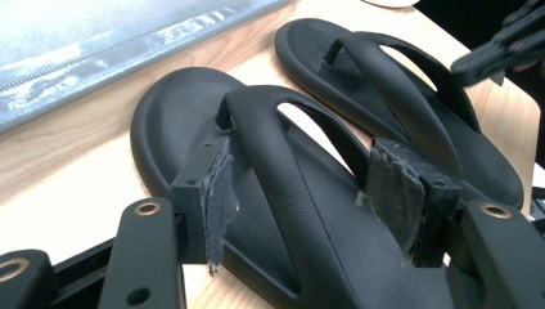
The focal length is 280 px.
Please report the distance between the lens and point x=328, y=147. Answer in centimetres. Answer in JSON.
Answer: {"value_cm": 24.5}
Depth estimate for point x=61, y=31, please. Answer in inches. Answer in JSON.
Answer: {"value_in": 8.4}
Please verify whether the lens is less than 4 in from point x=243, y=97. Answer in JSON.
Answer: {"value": false}
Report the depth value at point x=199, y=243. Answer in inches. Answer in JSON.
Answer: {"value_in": 3.1}
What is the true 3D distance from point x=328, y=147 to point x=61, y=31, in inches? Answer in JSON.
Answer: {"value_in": 9.1}
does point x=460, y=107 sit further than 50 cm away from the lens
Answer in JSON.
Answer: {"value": false}
